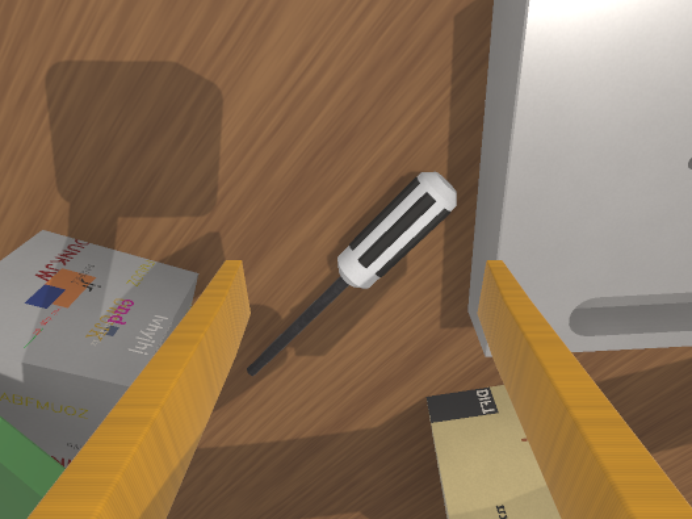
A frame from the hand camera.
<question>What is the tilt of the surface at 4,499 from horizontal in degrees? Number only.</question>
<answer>26</answer>
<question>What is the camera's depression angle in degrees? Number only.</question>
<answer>60</answer>
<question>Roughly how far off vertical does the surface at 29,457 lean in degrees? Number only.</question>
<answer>0</answer>
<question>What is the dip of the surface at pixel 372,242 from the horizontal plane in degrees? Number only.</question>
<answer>52</answer>
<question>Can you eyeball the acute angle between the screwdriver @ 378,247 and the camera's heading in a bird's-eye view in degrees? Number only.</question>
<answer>40</answer>
